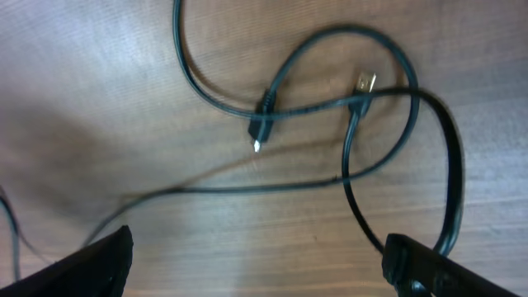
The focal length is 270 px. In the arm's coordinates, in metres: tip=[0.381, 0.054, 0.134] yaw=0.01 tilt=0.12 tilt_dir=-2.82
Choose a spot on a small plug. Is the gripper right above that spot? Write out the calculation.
Small plug: pixel (259, 130)
Spot straight below the gripper: (282, 113)
Gap right in the picture ≈ -0.019 m
Gap up in the picture ≈ -0.015 m
Picture right, in the arm's axes = (cos(yaw), sin(yaw)) = (cos(0.01), sin(0.01)) = (1.000, 0.010)
Picture up, in the arm's axes = (-sin(yaw), cos(yaw)) = (-0.010, 1.000)
Move = gap right × picture right + gap up × picture up = -0.019 × (1.000, 0.010) + (-0.015) × (-0.010, 1.000) = (-0.019, -0.015) m
Target = tip + move = (0.381, 0.054) + (-0.019, -0.015) = (0.362, 0.039) m
Distance to move = √((-0.019)² + (-0.015)²) = 0.024 m
Lined up (within 0.02 m)? 0.024 ≥ 0.02, so no
